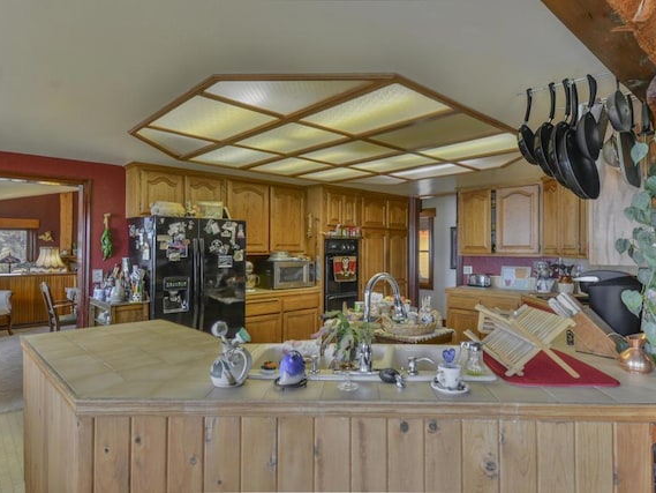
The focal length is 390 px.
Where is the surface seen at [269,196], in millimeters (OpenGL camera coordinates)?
(-740, 629, -4976)

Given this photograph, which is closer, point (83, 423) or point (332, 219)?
point (83, 423)

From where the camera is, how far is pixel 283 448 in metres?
1.14

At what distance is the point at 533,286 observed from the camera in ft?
14.4

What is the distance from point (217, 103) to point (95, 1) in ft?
2.68

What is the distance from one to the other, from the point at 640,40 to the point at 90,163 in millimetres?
4402

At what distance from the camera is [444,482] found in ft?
3.64

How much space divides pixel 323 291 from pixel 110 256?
2446mm

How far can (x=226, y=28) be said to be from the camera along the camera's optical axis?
156 centimetres

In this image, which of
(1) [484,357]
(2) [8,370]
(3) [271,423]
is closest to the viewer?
(3) [271,423]

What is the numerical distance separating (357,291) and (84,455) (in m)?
4.41

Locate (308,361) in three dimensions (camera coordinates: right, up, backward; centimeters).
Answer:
(-7, -44, -150)

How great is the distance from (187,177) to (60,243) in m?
5.88

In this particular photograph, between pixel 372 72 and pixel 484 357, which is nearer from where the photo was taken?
pixel 484 357

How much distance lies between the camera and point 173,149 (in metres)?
3.31

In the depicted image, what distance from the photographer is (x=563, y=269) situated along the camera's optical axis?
4099 millimetres

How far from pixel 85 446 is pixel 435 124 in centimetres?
233

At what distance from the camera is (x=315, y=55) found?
173 centimetres

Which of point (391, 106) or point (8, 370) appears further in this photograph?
point (8, 370)

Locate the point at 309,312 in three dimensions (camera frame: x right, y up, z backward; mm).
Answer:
(-230, -838, -4982)

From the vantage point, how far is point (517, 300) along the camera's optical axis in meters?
4.04

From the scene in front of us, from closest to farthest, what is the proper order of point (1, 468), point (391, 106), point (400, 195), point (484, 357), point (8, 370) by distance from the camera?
point (484, 357)
point (391, 106)
point (1, 468)
point (8, 370)
point (400, 195)

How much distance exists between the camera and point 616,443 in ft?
3.51
